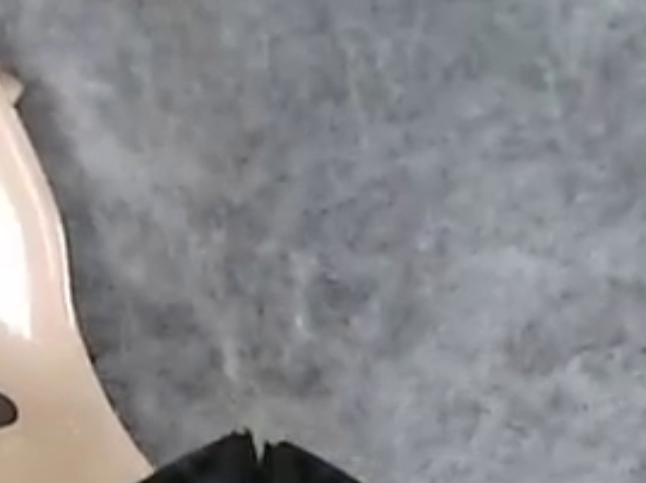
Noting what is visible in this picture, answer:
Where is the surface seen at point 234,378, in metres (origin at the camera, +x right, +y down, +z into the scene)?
(-0.013, 0.020, 0.155)

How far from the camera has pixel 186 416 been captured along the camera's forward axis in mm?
159

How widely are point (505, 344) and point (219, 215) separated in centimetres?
4.3

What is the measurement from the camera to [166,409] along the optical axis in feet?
0.518

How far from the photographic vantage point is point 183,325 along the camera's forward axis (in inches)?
5.94

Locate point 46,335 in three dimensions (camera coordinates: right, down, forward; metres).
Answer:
(-0.036, 0.012, 0.143)

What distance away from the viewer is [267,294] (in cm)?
14.7

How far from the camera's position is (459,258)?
142mm

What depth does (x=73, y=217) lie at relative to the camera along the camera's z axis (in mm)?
141

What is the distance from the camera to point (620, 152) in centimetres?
13.3

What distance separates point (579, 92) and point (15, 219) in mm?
69

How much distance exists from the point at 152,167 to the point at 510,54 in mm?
46

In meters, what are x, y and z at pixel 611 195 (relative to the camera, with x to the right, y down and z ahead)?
(0.035, -0.006, 0.136)

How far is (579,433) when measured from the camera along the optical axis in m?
0.156

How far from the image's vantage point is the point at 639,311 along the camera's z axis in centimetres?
14.5

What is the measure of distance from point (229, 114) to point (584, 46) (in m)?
0.042

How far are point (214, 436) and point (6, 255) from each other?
44 millimetres

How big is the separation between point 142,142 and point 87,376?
0.112 feet
